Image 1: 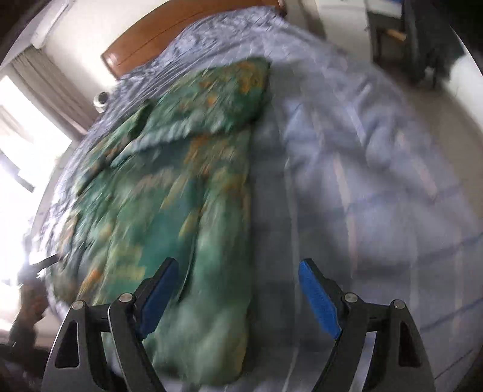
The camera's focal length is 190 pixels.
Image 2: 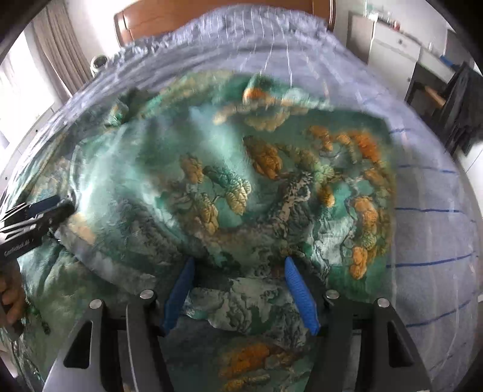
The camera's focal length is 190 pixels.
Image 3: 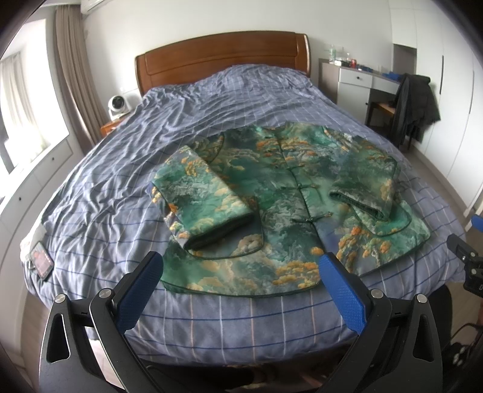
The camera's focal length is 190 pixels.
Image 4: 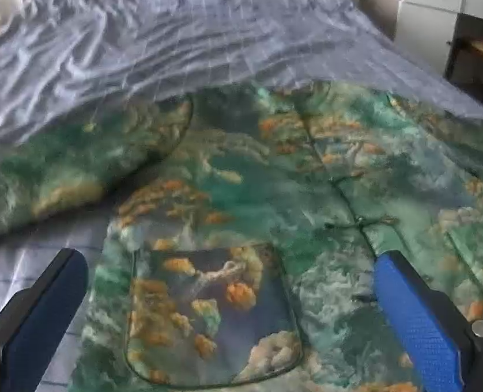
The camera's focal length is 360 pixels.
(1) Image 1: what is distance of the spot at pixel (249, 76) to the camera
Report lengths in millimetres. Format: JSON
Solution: {"estimate_mm": 249}
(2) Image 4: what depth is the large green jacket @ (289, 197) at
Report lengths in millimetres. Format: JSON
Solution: {"estimate_mm": 411}
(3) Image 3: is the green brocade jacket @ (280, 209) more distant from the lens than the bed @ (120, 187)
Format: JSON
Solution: {"estimate": false}
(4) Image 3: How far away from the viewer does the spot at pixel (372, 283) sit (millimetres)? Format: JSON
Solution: {"estimate_mm": 251}
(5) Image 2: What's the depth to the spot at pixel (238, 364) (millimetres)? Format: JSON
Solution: {"estimate_mm": 72}
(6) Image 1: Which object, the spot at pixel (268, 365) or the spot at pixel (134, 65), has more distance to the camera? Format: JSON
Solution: {"estimate": "spot at pixel (134, 65)"}
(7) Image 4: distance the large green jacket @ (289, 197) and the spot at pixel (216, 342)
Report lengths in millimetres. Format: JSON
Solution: {"estimate_mm": 199}
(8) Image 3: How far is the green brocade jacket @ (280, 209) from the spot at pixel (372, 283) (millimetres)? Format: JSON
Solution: {"estimate_mm": 236}
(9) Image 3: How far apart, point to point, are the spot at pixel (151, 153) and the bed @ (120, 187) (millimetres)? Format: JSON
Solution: {"estimate_mm": 172}
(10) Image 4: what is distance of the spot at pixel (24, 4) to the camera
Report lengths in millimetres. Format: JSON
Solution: {"estimate_mm": 1191}
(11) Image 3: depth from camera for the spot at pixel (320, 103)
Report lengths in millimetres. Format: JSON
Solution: {"estimate_mm": 984}
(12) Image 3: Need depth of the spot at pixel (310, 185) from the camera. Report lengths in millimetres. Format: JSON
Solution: {"estimate_mm": 405}
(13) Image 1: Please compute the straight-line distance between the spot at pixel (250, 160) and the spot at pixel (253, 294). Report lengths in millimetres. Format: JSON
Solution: {"estimate_mm": 136}
